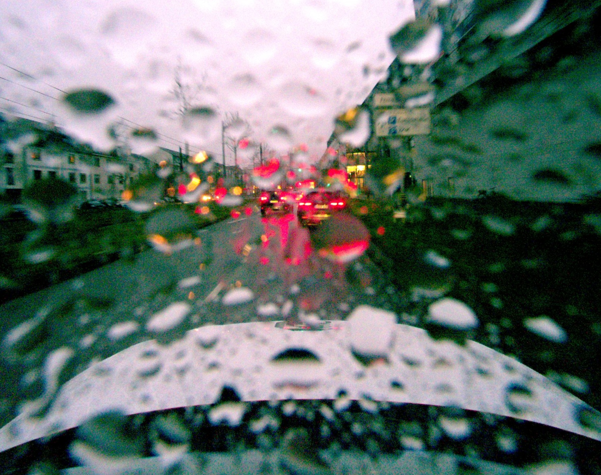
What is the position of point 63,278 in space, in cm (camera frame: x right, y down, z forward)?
(-429, 70, 635)

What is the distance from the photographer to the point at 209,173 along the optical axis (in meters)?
68.9

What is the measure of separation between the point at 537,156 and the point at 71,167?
63039 millimetres

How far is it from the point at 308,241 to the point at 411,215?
17.1ft

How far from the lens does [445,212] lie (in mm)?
15519

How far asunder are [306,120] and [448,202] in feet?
19.0

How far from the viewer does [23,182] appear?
1810 inches

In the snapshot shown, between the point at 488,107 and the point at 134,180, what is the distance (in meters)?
73.3

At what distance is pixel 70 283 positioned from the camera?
20.2ft

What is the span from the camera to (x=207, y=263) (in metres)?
7.39

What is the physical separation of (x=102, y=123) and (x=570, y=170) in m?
34.8

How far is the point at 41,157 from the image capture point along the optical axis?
48713mm

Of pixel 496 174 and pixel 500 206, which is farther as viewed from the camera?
pixel 496 174

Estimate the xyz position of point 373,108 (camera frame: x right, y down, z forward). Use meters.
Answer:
(2.57, -4.53, 11.76)

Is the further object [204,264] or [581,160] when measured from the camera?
[581,160]

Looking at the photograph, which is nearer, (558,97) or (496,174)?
(558,97)

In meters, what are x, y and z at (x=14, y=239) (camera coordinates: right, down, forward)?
(-9.75, 0.03, 11.78)

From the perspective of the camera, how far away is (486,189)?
2420 centimetres

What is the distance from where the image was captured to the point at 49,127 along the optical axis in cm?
5584

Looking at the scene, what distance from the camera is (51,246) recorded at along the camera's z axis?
30.6 feet

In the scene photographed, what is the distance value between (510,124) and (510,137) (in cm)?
89

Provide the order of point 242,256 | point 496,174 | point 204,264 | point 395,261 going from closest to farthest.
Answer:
point 395,261 → point 204,264 → point 242,256 → point 496,174

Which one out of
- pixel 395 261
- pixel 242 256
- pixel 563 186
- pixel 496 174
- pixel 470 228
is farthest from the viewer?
pixel 496 174
